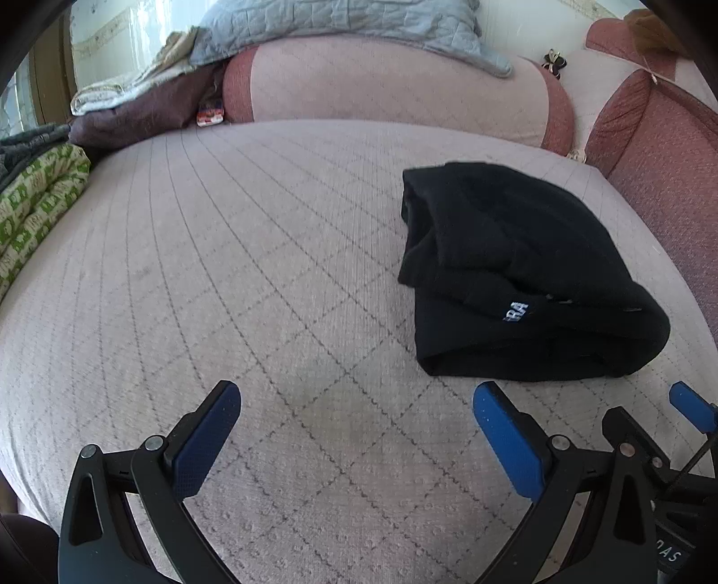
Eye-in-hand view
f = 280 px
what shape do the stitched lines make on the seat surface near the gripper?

They cross to form diamonds.

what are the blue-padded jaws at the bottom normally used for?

gripping and picking up objects

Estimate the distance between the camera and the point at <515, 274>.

0.112 m

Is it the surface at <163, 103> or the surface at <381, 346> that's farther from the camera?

the surface at <163, 103>

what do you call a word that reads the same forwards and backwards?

a palindrome

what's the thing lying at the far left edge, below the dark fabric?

green and white patterned fabric

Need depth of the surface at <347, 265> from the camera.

0.185 m

